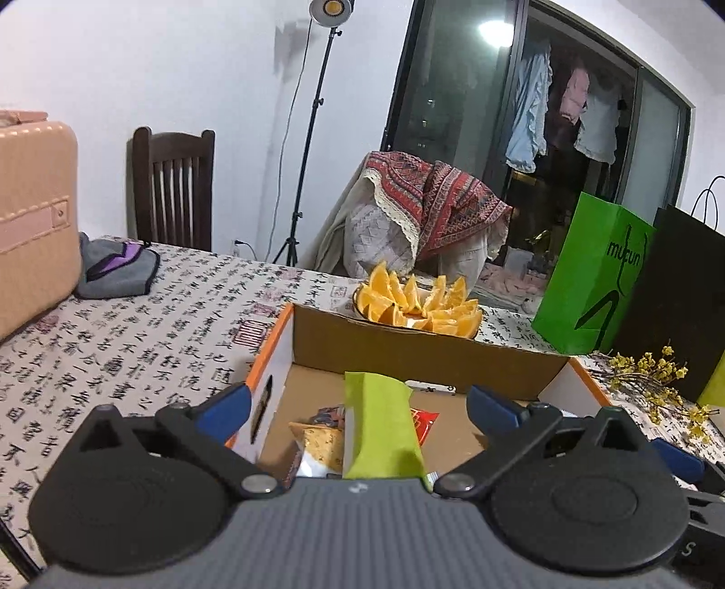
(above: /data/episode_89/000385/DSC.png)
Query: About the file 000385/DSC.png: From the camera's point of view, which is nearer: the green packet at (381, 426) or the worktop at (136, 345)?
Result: That's the green packet.
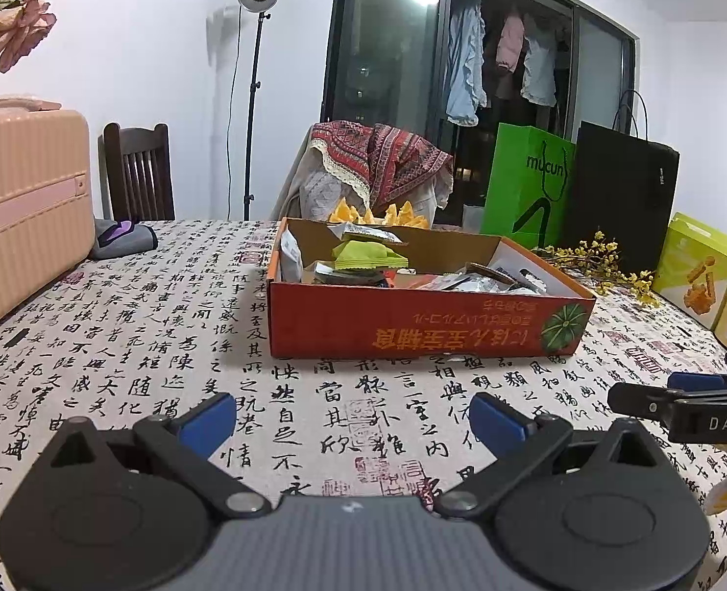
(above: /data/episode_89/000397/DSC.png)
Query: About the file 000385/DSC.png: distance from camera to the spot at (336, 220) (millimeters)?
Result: Roughly 1133 mm from the viewpoint.
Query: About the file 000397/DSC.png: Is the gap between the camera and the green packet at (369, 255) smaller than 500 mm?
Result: Yes
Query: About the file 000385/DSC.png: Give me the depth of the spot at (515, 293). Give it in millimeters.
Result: Close to 2922 mm.
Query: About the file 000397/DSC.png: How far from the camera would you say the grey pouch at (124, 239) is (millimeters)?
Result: It's 511 mm away.
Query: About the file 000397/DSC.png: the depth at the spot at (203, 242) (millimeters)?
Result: About 576 mm.
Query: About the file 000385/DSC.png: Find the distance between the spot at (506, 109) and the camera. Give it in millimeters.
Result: Estimated at 1607 mm.
